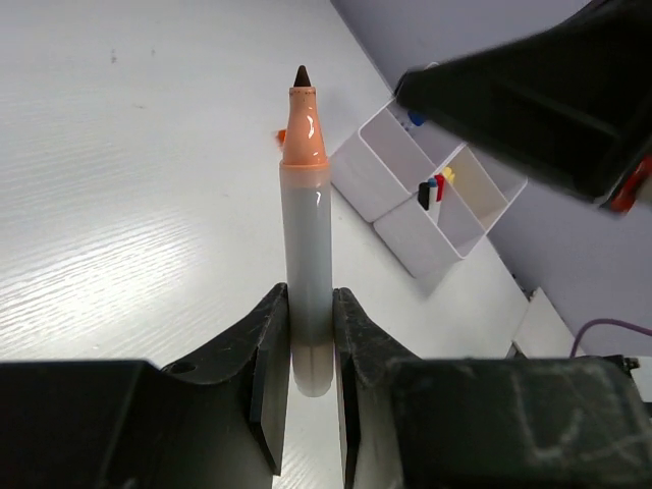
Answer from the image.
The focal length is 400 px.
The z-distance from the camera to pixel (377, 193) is 45 cm.
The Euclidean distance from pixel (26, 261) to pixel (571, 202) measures 70 cm.
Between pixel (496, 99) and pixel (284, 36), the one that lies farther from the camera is pixel (284, 36).
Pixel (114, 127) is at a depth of 32 cm.
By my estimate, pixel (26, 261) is 25 cm from the camera.
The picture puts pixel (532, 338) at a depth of 62 cm.
